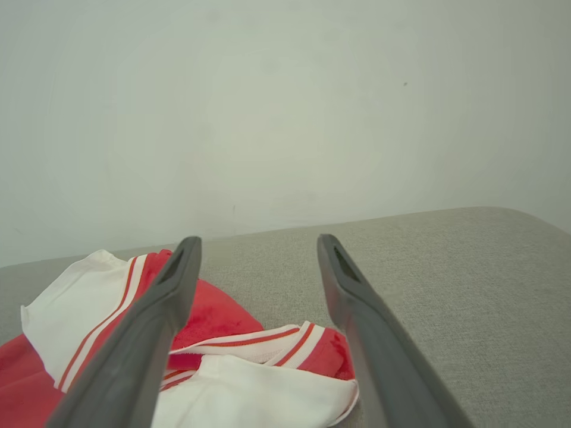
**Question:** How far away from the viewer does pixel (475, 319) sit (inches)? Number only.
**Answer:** 10

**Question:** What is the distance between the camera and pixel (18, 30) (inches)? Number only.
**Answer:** 22

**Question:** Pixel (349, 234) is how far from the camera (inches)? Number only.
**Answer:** 17

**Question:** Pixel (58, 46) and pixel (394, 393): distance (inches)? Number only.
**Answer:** 31

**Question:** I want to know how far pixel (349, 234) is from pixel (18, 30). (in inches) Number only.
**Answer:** 30

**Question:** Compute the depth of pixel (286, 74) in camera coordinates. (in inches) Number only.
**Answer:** 23

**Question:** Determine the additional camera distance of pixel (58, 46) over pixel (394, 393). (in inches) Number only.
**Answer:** 20

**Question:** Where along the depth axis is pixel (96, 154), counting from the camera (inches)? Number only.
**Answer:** 25

